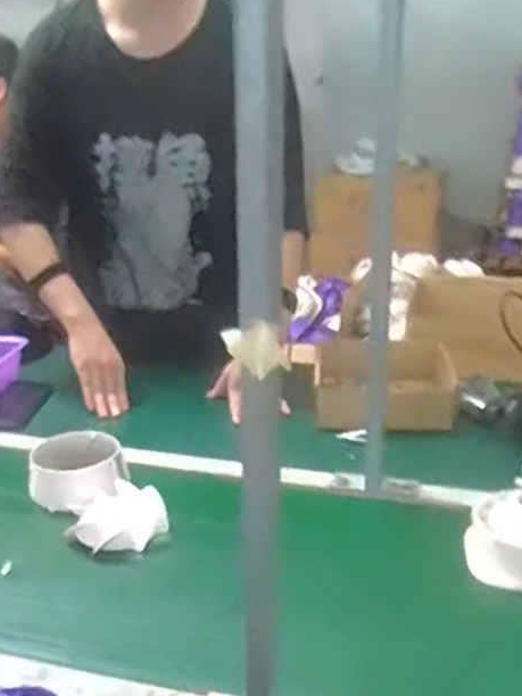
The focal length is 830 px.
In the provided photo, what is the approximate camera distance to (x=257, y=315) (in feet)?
1.711

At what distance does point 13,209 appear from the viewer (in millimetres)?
1564

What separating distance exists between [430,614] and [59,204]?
103.9cm

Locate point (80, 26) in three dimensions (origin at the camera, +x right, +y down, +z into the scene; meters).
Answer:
(-0.291, -0.506, 1.414)

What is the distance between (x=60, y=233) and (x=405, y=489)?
91.8 centimetres

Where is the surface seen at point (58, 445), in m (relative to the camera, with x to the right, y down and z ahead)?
(-0.274, 0.132, 1.109)

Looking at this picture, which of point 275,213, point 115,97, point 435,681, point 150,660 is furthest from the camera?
point 115,97

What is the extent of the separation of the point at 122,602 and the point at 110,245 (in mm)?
770

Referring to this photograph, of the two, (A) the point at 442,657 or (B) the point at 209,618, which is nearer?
(B) the point at 209,618

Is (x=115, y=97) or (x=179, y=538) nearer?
(x=179, y=538)

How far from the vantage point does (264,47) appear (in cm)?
47.0

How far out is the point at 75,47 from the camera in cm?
143.6

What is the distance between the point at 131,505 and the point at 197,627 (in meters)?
0.193

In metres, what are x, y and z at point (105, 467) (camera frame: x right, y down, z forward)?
(-0.194, 0.150, 1.020)

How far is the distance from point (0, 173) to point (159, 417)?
0.568 m

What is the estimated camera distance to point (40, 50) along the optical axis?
1.423 metres

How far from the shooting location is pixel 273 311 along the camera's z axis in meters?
0.522

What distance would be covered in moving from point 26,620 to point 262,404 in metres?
0.487

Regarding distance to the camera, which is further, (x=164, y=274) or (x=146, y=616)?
(x=164, y=274)

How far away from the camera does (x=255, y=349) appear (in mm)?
511

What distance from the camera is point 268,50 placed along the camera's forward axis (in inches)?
18.62

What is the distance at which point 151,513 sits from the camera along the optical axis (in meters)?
0.960

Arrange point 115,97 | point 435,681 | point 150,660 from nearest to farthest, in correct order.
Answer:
1. point 150,660
2. point 435,681
3. point 115,97
